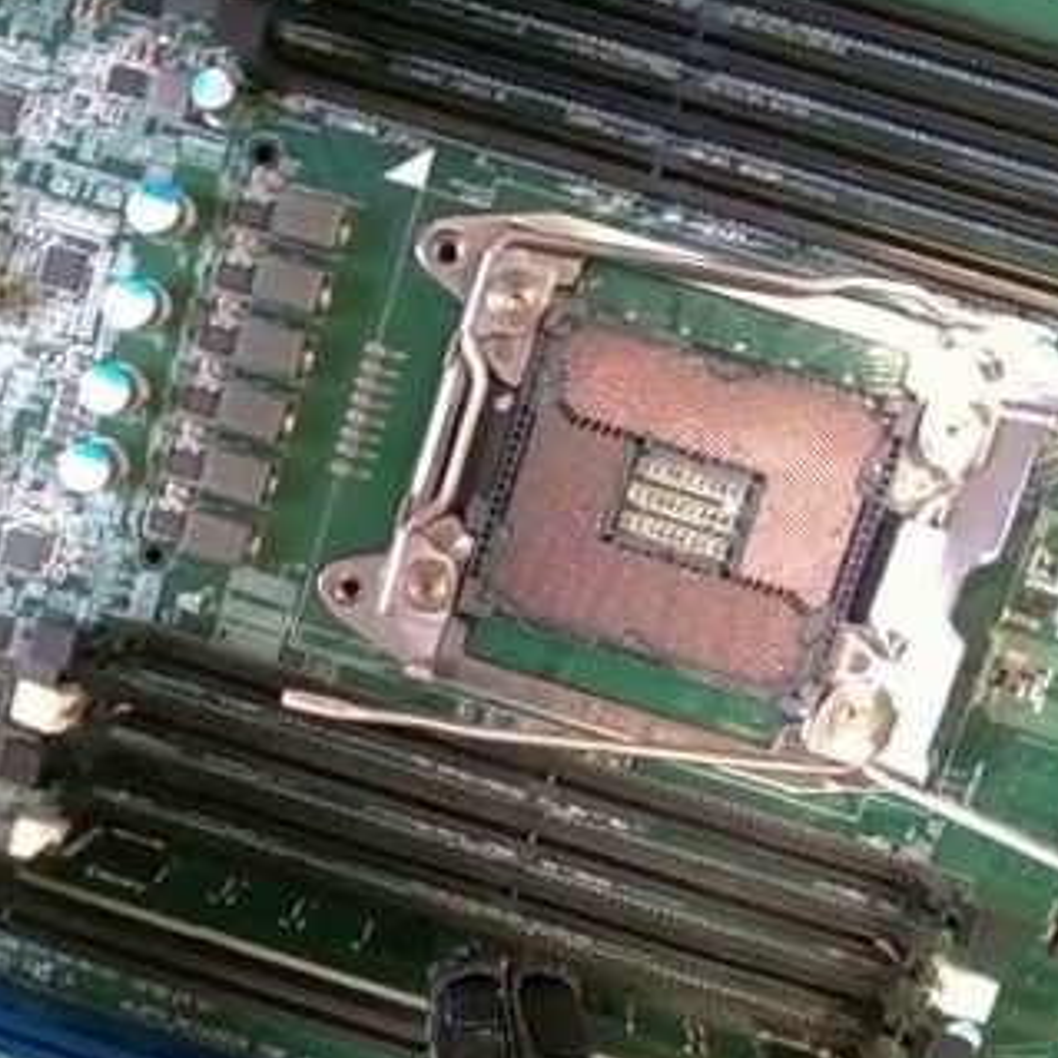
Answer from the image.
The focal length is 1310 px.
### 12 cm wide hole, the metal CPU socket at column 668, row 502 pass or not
yep

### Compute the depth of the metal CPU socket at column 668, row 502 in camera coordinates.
20.6 cm, roughly.

